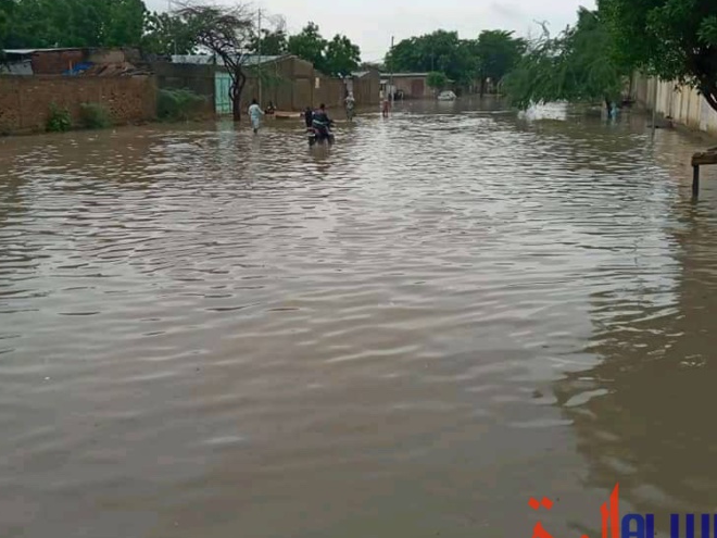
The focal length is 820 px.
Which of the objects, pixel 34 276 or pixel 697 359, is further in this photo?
pixel 34 276

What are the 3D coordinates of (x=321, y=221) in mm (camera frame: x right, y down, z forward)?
(-523, -668, 11405)

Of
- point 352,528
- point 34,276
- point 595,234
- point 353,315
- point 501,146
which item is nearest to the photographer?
point 352,528

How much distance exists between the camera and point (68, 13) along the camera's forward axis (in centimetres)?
5363

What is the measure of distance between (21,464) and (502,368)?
3066mm

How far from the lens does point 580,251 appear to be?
30.7 feet

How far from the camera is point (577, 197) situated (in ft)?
45.2

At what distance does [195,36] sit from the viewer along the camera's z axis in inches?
1635

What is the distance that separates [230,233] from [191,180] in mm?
6059

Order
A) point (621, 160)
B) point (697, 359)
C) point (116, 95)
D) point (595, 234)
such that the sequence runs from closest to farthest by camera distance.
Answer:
point (697, 359)
point (595, 234)
point (621, 160)
point (116, 95)

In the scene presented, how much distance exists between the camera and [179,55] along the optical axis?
48.9m

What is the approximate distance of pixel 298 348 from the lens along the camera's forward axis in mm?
6058

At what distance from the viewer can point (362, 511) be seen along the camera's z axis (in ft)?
12.6

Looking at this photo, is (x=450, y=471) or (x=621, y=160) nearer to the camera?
(x=450, y=471)

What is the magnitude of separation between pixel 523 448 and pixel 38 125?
3014cm

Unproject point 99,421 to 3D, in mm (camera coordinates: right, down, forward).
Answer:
(-1510, 885, 4796)

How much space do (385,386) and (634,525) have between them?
196 cm

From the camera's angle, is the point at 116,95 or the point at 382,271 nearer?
the point at 382,271

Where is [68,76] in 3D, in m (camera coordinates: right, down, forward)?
(-11.81, -7.84, 32.97)

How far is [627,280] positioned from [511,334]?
7.22ft

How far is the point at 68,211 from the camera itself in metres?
12.4

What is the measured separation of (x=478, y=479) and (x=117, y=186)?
12676 millimetres

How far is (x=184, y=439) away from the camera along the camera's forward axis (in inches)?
179
